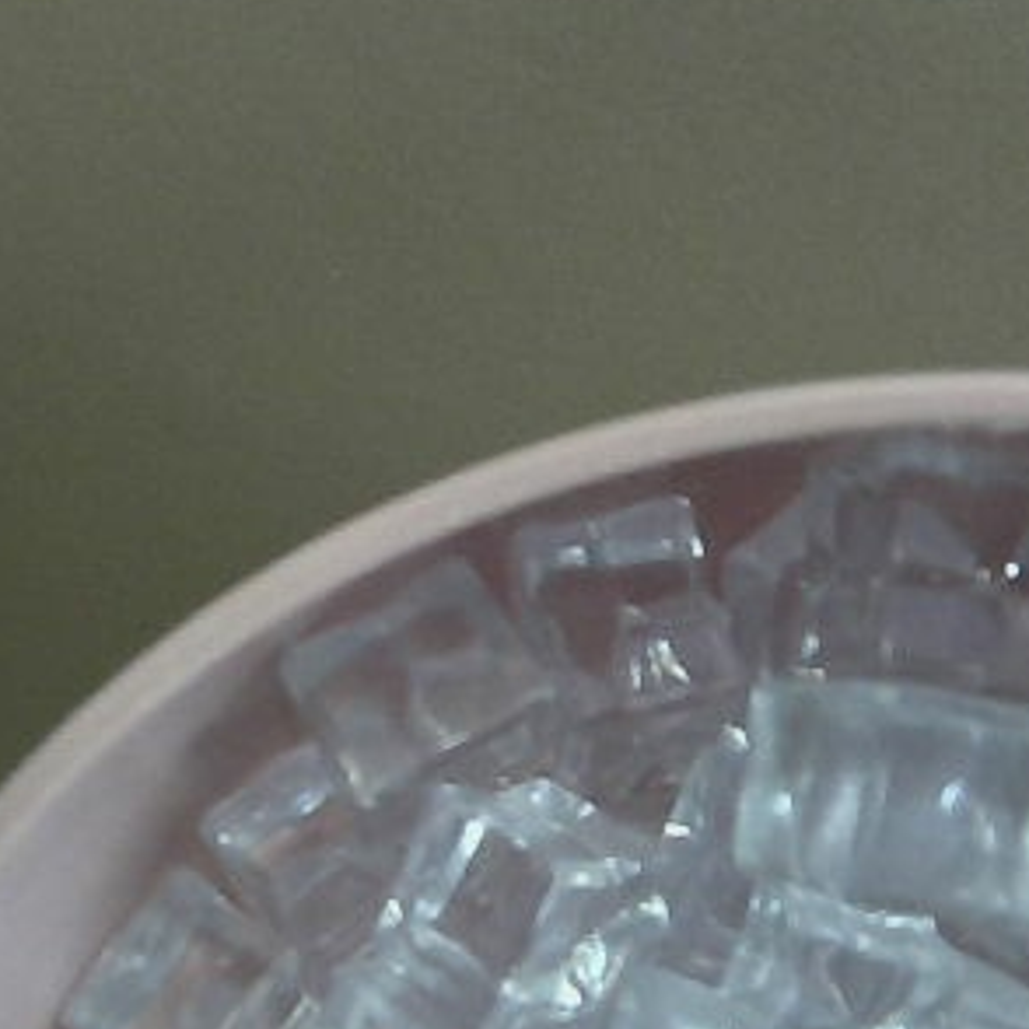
[INFO] breadth of the ice chunk located at [421, 687]: 24 mm.
